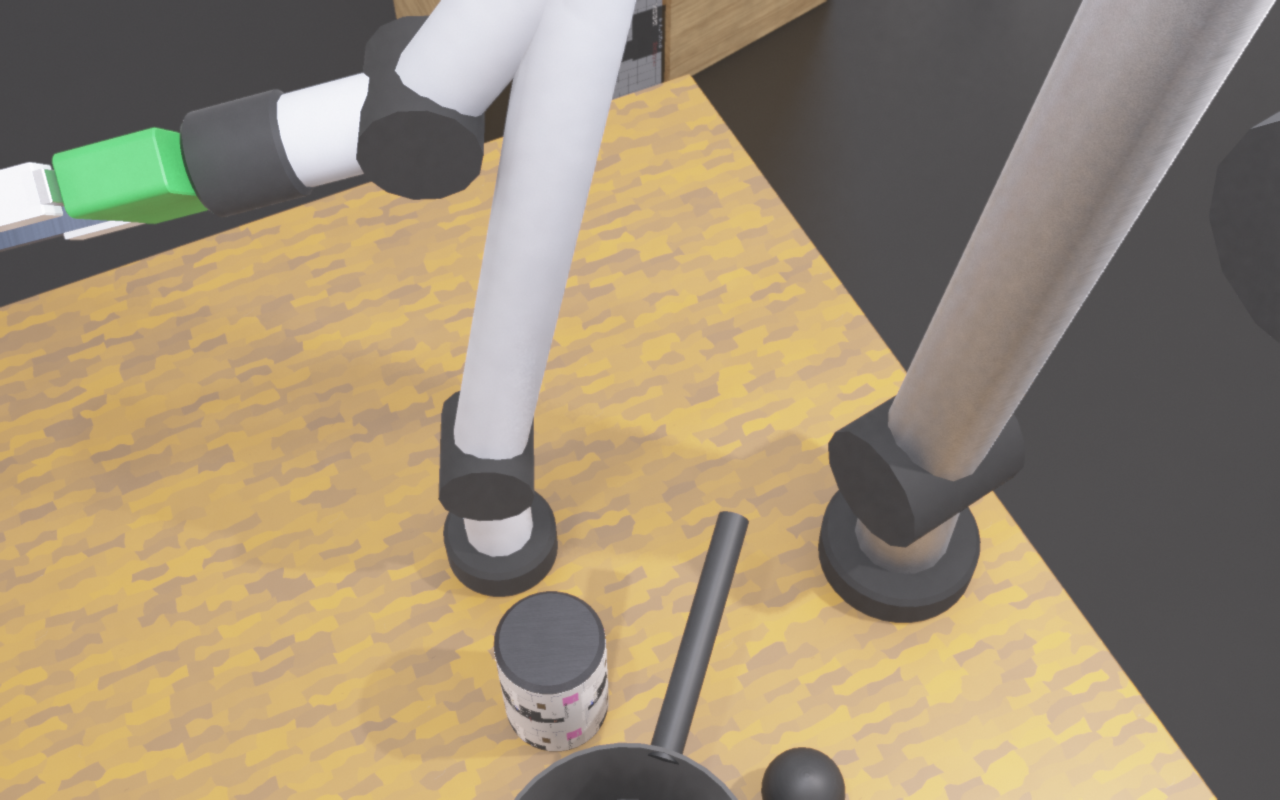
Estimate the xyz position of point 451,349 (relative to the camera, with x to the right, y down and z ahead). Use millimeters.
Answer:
(-160, -43, 1210)

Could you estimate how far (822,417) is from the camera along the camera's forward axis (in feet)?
3.838

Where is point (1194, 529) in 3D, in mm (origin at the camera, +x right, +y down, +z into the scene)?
(784, 183, 2016)

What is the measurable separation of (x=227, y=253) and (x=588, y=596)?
0.473 metres

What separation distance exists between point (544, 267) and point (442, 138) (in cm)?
10.3

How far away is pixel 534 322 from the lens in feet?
2.727

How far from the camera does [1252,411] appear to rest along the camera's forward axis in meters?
2.130

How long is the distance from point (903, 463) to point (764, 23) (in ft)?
5.916

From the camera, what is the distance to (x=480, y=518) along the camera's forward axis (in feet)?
3.248

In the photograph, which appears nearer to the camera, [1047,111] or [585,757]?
[1047,111]

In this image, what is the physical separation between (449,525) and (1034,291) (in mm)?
505

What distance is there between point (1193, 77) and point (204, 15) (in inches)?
93.09

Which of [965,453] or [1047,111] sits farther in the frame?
[965,453]

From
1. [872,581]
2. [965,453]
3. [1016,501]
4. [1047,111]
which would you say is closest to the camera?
[1047,111]

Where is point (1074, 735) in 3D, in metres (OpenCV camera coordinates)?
(0.309, 0.239, 1.014)

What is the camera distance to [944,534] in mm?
1012

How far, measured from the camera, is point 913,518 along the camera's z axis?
929 millimetres

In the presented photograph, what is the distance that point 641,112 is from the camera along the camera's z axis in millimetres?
1372

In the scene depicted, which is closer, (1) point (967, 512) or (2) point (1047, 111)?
(2) point (1047, 111)

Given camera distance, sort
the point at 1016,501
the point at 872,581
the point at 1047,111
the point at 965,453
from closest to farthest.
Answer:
the point at 1047,111 < the point at 965,453 < the point at 872,581 < the point at 1016,501

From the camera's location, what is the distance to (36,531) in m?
1.110

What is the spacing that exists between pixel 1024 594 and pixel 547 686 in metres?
0.386

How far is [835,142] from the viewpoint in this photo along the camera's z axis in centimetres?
245.0
